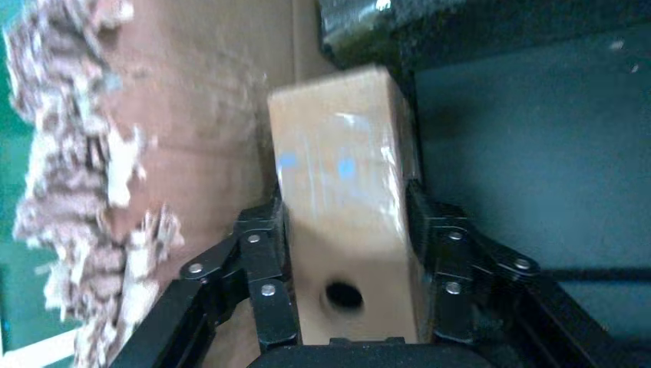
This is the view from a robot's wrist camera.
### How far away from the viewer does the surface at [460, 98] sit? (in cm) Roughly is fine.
29 centimeters

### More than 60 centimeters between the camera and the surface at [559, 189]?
no

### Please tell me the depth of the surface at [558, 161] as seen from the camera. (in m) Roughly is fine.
0.26 meters

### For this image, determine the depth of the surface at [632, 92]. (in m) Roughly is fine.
0.24 meters

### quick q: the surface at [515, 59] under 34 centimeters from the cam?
yes

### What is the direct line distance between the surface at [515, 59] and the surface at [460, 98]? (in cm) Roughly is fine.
5 centimeters

